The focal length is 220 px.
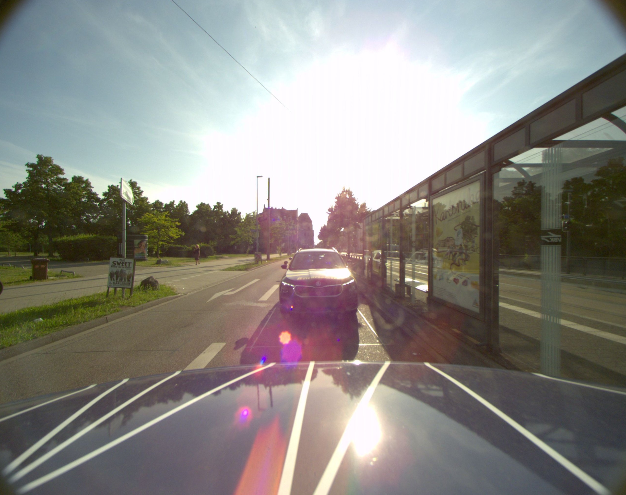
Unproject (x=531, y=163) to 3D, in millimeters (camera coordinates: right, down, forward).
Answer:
(2136, -819, 2187)

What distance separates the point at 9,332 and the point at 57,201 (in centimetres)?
4053

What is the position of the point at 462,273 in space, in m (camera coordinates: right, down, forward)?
(2.09, 0.37, 3.10)

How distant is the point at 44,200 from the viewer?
2965 cm

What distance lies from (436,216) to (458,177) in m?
0.76

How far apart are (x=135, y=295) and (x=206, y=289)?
2.56 metres

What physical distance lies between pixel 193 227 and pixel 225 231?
807 centimetres

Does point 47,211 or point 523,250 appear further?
point 47,211

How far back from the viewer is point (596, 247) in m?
19.7

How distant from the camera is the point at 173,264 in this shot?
1969 centimetres

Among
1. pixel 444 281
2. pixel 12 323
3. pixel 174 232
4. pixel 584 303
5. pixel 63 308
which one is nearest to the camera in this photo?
pixel 444 281

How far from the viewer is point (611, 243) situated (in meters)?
19.0

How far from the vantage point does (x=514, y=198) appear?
4.32 meters

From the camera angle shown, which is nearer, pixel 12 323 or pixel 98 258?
pixel 12 323

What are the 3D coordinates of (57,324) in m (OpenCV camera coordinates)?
(-5.48, 1.65, 4.76)

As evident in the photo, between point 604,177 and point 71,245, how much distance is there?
3625cm

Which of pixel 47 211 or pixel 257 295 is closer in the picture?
pixel 257 295

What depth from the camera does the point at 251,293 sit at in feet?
28.1

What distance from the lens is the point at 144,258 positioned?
21.9 metres

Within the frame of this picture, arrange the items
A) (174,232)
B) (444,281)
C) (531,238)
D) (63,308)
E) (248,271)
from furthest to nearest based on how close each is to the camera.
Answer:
1. (174,232)
2. (531,238)
3. (248,271)
4. (63,308)
5. (444,281)

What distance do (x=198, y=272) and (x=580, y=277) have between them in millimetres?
21830

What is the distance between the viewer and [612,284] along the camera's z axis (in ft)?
28.7

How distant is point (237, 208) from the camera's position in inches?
2429
